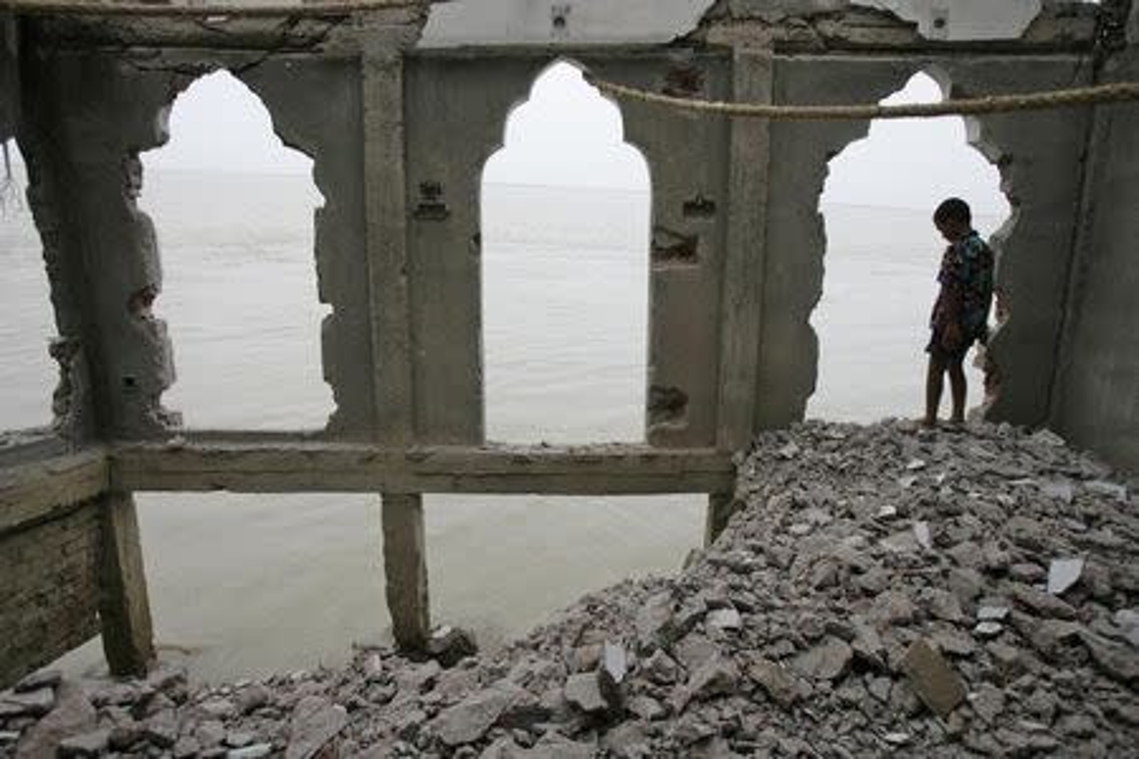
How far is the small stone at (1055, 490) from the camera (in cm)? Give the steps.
Edge pixels: (1041, 486), (1073, 496)
Physical span ≈ 18.4 cm
Span in the image = √((1073 - 1041)² + (496 - 486)²) = 34 px
Focal length ≈ 760 px
Distance from the camera = focal length · physical span / span in the image = 760 · 18.4 / 34 = 411.3 cm
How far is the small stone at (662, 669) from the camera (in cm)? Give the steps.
Edge pixels: (640, 668), (679, 668)
Physical span ≈ 14.9 cm
Span in the image = 679 - 640 = 39 px
Distance from the camera = focal length · physical span / span in the image = 760 · 14.9 / 39 = 290.4 cm
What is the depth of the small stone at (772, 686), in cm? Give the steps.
Edge pixels: (755, 661), (796, 702)
Physical span ≈ 21.0 cm
Span in the image = √((796 - 755)² + (702 - 661)²) = 58 px
Distance from the camera = focal length · physical span / span in the image = 760 · 21.0 / 58 = 275.2 cm
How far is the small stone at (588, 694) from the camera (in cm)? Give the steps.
Edge pixels: (564, 698), (605, 698)
Physical span ≈ 14.9 cm
Span in the image = 605 - 564 = 41 px
Distance from the camera = focal length · physical span / span in the image = 760 · 14.9 / 41 = 276.2 cm
